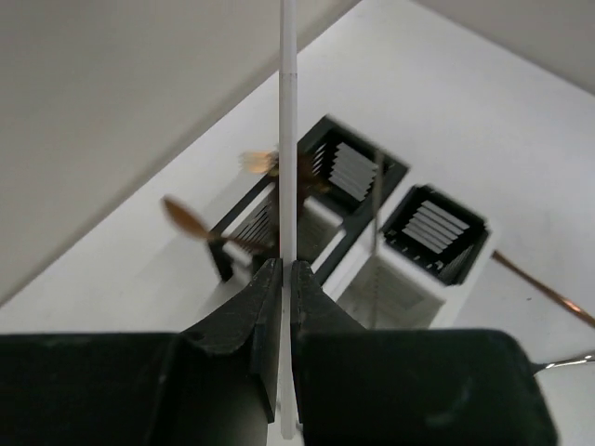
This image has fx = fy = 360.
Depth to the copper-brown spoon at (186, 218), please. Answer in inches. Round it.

11

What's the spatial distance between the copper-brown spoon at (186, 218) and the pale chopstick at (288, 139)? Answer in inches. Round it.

7

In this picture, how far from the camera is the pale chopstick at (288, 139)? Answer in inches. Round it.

5

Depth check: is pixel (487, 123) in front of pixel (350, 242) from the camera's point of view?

no

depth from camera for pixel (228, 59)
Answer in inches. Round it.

19

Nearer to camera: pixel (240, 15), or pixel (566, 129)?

pixel (240, 15)

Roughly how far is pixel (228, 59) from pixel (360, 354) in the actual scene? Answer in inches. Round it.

21

